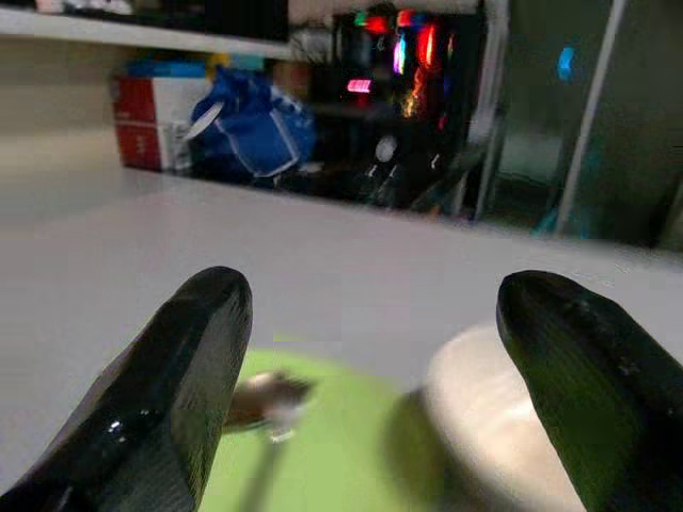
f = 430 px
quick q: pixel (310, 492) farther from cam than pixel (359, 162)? no
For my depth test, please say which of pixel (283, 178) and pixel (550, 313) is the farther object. pixel (283, 178)
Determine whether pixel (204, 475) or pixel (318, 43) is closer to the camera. pixel (204, 475)
